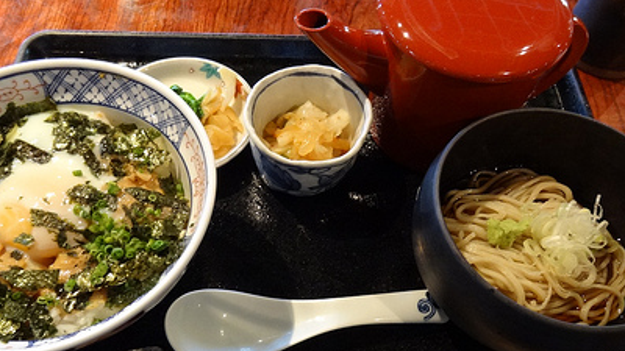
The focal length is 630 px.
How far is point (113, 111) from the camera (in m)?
0.326
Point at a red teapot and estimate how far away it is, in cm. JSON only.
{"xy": [452, 44], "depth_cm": 30.2}
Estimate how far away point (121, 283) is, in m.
0.287
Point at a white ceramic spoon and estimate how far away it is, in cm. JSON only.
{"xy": [277, 322], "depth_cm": 31.6}
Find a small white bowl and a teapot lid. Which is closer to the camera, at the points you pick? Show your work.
Small white bowl: at (292, 97), depth ≈ 37.8 cm
Teapot lid: at (475, 13), depth ≈ 31.0 cm
Comparison: 31.0 < 37.8
Closer to the camera: teapot lid
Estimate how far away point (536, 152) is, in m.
0.339
